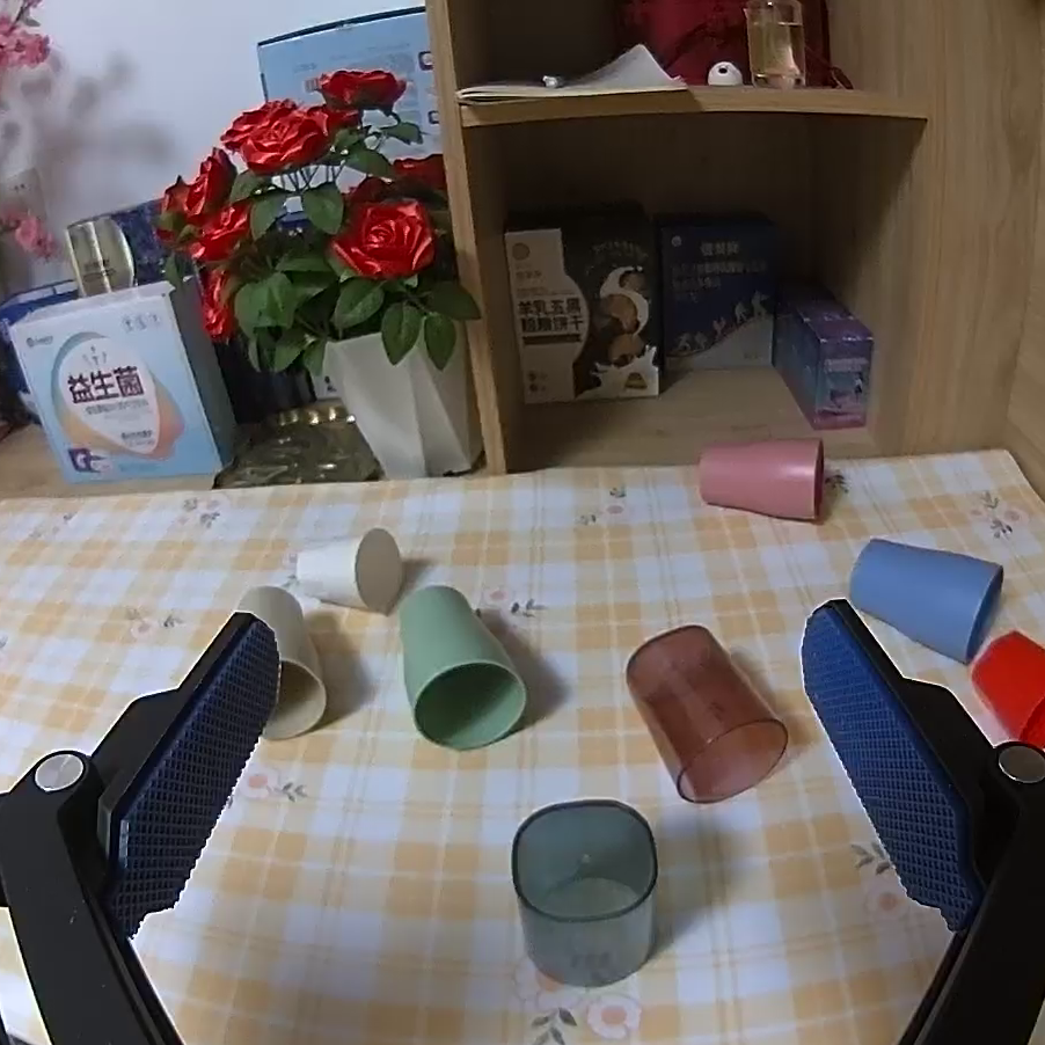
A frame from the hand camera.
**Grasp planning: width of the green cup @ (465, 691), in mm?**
About 65 millimetres, judging by the image.

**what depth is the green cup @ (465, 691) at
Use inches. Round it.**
Estimated at 18 inches.

